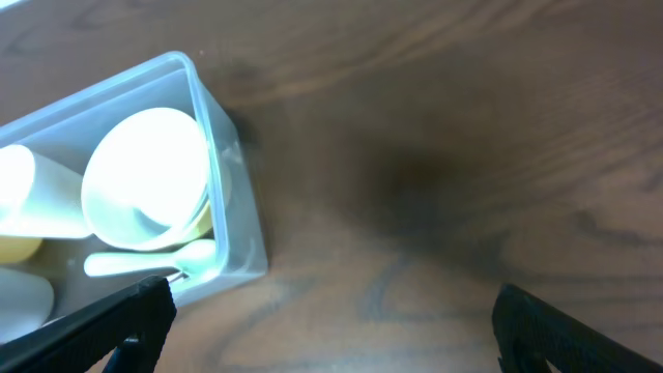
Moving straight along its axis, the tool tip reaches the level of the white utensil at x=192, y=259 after 16.5 cm.
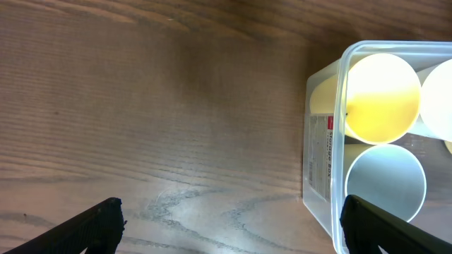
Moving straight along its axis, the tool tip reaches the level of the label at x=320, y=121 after 13.8 cm.
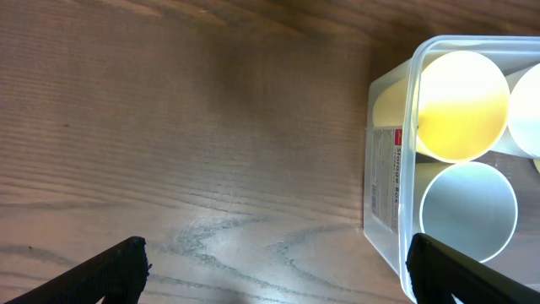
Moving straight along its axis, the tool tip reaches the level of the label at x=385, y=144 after 13.5 cm.
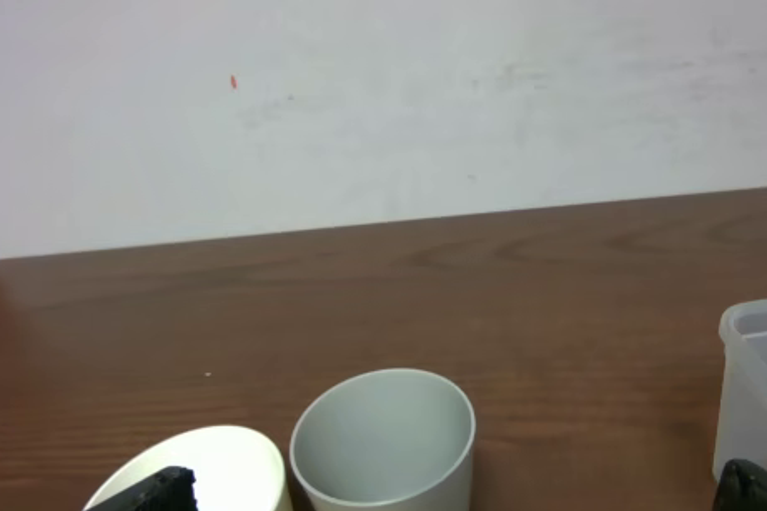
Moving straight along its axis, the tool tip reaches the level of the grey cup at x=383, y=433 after 13.9 cm.
